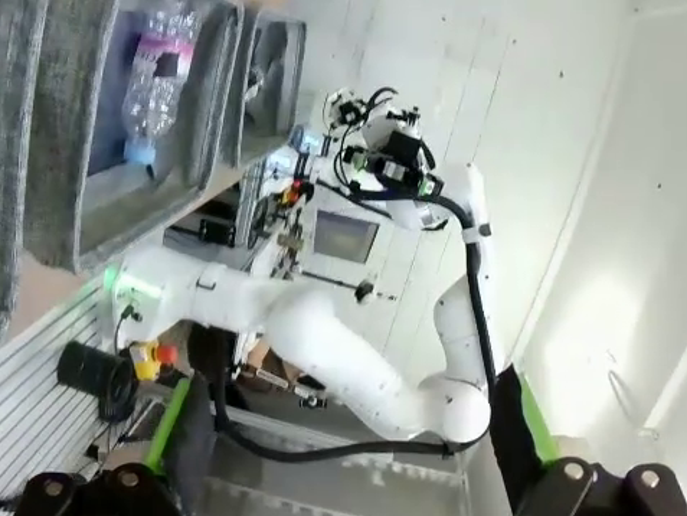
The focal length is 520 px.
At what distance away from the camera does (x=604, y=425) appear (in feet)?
8.186

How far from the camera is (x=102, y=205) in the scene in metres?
0.463

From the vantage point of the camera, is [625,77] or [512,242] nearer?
[625,77]

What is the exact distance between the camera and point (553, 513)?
0.087 metres

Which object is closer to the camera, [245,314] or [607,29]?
[245,314]

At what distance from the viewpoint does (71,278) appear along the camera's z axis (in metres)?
0.459

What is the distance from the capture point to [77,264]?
12.36 inches

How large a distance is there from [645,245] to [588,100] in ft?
4.310

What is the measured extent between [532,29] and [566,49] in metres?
0.284

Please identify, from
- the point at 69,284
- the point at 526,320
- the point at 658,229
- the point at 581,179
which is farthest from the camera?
the point at 526,320

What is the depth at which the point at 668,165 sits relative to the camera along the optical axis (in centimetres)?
242.6

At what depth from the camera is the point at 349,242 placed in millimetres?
2897

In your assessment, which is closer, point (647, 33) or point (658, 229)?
point (658, 229)

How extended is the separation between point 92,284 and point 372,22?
3.086 m

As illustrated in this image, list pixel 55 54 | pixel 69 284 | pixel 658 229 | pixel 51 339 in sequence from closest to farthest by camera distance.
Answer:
pixel 55 54 → pixel 69 284 → pixel 51 339 → pixel 658 229

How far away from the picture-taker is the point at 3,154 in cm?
21.4

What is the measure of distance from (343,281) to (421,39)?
176.4 centimetres

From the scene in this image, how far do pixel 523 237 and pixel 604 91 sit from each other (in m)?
1.234

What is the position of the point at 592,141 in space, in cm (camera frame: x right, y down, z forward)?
(180.5, -82.7, 342.1)

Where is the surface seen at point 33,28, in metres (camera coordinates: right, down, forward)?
(-0.140, -0.105, 0.192)

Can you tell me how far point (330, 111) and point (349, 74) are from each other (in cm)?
183.1

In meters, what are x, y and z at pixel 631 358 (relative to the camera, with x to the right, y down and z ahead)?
(1.516, 0.527, 2.429)

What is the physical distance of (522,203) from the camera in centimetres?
363.7
